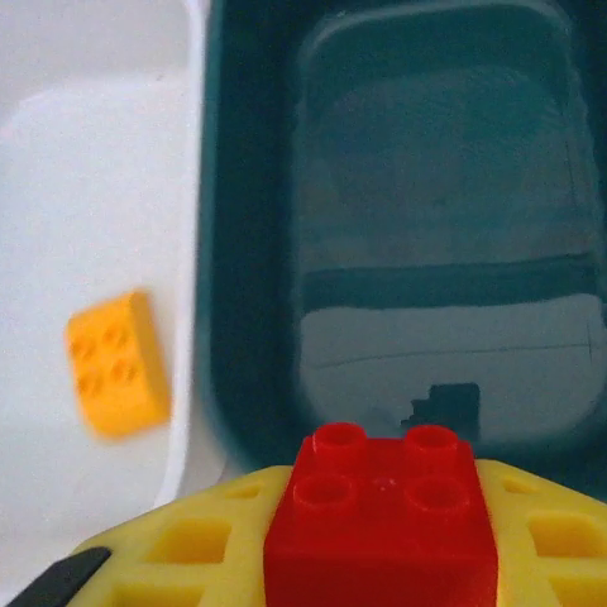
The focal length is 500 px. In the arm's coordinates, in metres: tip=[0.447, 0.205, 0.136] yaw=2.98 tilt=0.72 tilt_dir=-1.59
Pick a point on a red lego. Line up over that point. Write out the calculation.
Red lego: at (381, 524)
Spot straight below the gripper: (378, 492)
Gap right in the picture ~ 0.004 m
Gap up in the picture ~ 0.000 m
Picture right, in the arm's axes = (cos(yaw), sin(yaw)) = (cos(2.98), sin(2.98)) = (-0.987, 0.161)
Picture up, in the arm's axes = (-sin(yaw), cos(yaw)) = (-0.161, -0.987)
Move = gap right * picture right + gap up * picture up = 0.004 * (-0.987, 0.161) + 0.000 * (-0.161, -0.987) = (-0.004, 0.001) m
New position = tip + move = (0.447, 0.205) + (-0.004, 0.001) = (0.443, 0.206) m
Length of the move = sqrt((-0.004)**2 + 0.001**2) = 0.004 m
Lined up already (within 0.02 m)? 0.004 < 0.02, so yes
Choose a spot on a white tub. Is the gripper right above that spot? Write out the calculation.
White tub: at (89, 87)
Spot straight below the gripper: (378, 492)
Gap right in the picture ~ -0.167 m
Gap up in the picture ~ 0.191 m
Picture right, in the arm's axes = (cos(yaw), sin(yaw)) = (cos(2.98), sin(2.98)) = (-0.987, 0.161)
Picture up, in the arm's axes = (-sin(yaw), cos(yaw)) = (-0.161, -0.987)
Move = gap right * picture right + gap up * picture up = -0.167 * (-0.987, 0.161) + 0.191 * (-0.161, -0.987) = (0.134, -0.215) m
New position = tip + move = (0.447, 0.205) + (0.134, -0.215) = (0.581, -0.010) m
Length of the move = sqrt(0.134**2 + (-0.215)**2) = 0.253 m
Lined up (within 0.02 m)? 0.253 >= 0.02, so no
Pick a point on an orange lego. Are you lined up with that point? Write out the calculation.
Orange lego: at (114, 350)
Spot straight below the gripper: (378, 492)
Gap right in the picture ~ -0.123 m
Gap up in the picture ~ 0.046 m
Picture right, in the arm's axes = (cos(yaw), sin(yaw)) = (cos(2.98), sin(2.98)) = (-0.987, 0.161)
Picture up, in the arm's axes = (-sin(yaw), cos(yaw)) = (-0.161, -0.987)
Move = gap right * picture right + gap up * picture up = -0.123 * (-0.987, 0.161) + 0.046 * (-0.161, -0.987) = (0.114, -0.065) m
New position = tip + move = (0.447, 0.205) + (0.114, -0.065) = (0.561, 0.140) m
Length of the move = sqrt(0.114**2 + (-0.065)**2) = 0.131 m
Lined up (within 0.02 m)? 0.131 >= 0.02, so no
